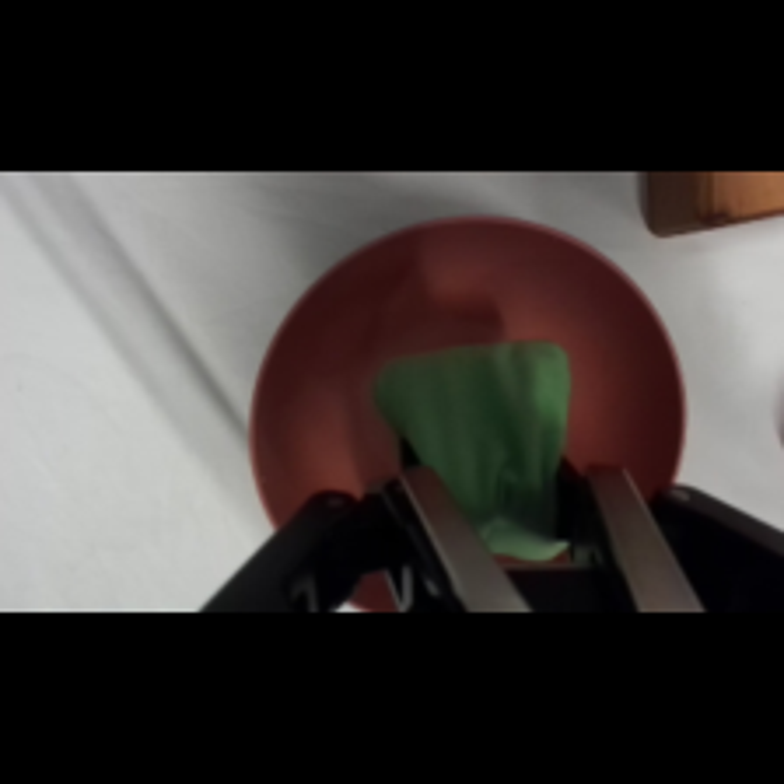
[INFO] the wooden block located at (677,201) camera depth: 7.2 inches
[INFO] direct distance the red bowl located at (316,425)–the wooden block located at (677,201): 7.4 inches
